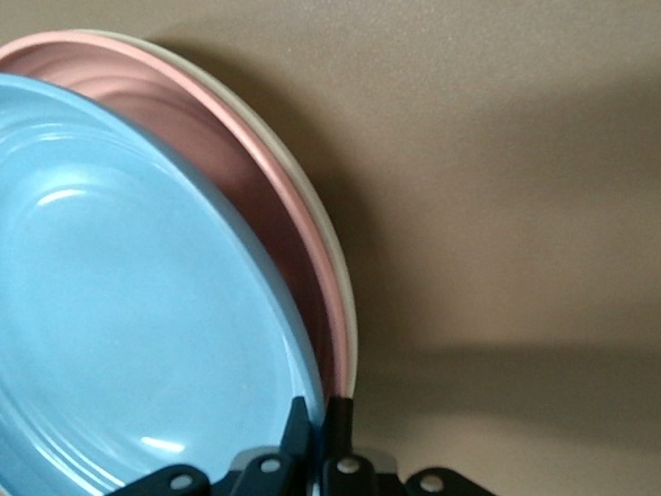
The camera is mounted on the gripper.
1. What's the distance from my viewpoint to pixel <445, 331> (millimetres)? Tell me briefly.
It's 178 millimeters away.
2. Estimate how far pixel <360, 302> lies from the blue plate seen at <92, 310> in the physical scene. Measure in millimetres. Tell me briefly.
Somewhere around 110 millimeters.
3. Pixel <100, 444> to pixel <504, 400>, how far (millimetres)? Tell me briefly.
Approximately 172 millimeters.
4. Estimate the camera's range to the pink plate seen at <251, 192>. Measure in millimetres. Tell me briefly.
It's 178 millimeters away.
